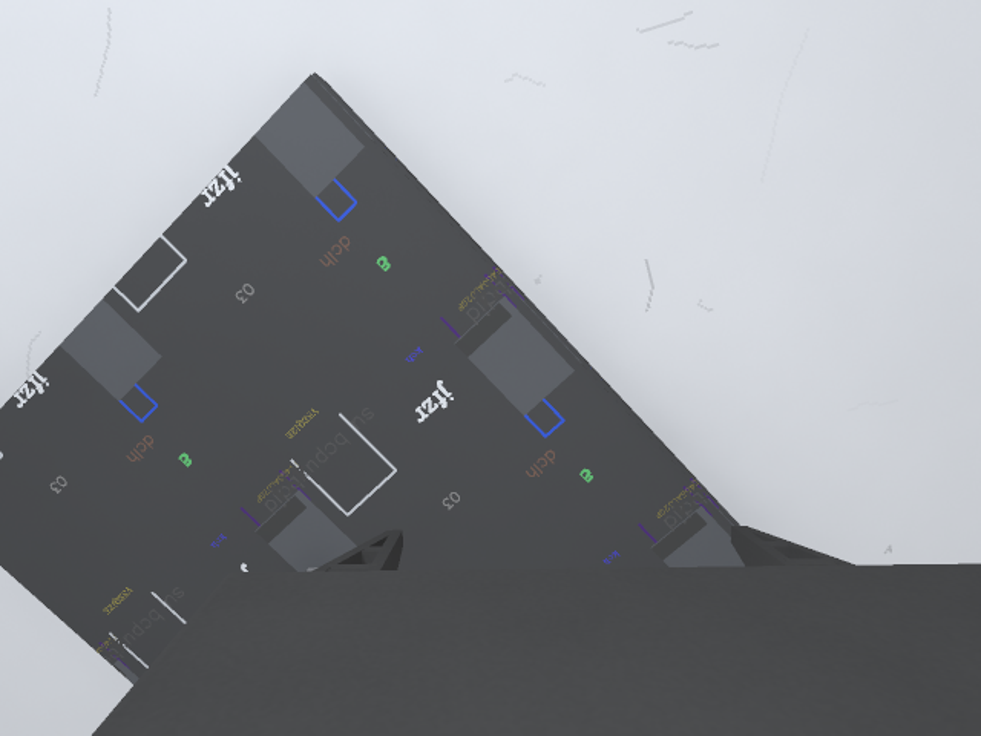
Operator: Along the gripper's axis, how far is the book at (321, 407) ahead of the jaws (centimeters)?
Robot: ~1.9 cm
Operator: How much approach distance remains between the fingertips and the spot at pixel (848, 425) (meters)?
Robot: ~0.027 m
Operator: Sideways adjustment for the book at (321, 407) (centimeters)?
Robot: 6.4 cm left
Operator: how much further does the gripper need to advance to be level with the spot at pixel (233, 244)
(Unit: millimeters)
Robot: ~19 mm
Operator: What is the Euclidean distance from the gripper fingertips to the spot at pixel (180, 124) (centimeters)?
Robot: ~14.6 cm
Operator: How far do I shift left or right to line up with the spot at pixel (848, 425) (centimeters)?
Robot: 8.0 cm right
